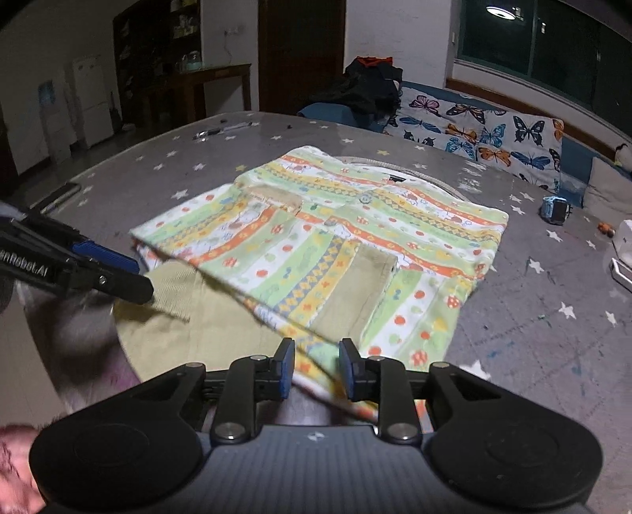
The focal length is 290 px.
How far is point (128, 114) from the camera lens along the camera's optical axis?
127.36 inches

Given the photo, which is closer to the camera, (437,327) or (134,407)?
(134,407)

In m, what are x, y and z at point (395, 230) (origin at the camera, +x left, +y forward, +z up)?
(-0.085, 0.305, 0.045)

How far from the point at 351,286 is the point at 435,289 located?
0.069 metres

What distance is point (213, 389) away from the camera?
8.5 centimetres

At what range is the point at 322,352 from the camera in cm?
17.8

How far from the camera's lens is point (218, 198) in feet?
1.011

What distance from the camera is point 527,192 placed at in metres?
0.429

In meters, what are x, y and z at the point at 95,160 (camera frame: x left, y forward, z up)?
(2.555, 2.524, 1.309)

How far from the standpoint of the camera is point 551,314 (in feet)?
0.707

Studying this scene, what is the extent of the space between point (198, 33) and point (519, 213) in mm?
3545

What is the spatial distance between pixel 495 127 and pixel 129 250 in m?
1.941

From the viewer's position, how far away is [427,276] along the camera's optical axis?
236 mm

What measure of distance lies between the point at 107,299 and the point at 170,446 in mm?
235

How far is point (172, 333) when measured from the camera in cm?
18.6

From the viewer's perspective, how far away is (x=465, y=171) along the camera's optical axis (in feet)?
1.529

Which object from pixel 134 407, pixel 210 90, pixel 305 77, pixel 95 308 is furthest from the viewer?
pixel 210 90

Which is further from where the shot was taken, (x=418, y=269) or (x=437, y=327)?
(x=418, y=269)

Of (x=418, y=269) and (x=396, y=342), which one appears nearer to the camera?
(x=396, y=342)

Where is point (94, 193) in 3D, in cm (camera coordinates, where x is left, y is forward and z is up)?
(38.1, 38.6, 13.7)

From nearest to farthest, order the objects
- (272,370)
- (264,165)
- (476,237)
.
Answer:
(272,370) → (476,237) → (264,165)

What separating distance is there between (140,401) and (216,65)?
3.122 meters

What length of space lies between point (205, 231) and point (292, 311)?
0.399 feet
